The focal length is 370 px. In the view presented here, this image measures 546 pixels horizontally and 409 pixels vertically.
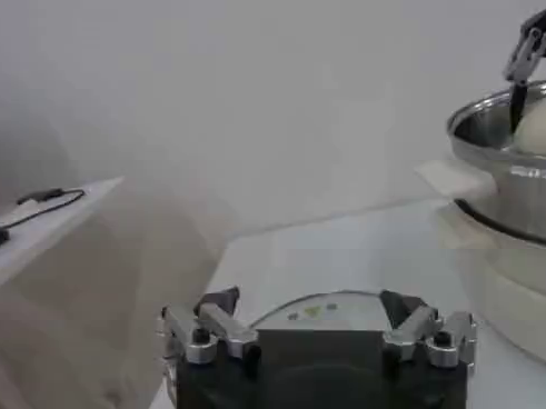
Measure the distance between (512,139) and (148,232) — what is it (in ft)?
2.435

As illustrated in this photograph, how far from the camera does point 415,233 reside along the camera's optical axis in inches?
24.06

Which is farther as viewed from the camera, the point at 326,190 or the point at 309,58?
the point at 326,190

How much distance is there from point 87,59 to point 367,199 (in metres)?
0.606

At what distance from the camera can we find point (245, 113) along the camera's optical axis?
0.705 metres

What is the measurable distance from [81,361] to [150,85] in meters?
0.869

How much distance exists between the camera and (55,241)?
1.708 feet

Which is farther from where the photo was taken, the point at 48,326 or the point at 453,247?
the point at 48,326

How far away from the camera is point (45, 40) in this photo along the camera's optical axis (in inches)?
28.11

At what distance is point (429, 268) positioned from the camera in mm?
524

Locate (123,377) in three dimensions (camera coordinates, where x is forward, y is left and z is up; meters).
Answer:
(1.118, 0.444, -0.518)

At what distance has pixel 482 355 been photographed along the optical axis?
37.3 cm

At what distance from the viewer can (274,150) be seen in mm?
726

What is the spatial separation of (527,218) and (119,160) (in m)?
0.748

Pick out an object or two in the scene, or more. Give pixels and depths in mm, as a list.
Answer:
- small white side handle [454, 178]: 317 mm

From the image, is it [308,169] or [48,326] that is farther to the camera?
[48,326]

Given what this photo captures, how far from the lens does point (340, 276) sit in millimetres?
576

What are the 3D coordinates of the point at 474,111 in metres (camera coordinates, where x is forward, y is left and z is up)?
(0.413, -0.235, 0.108)
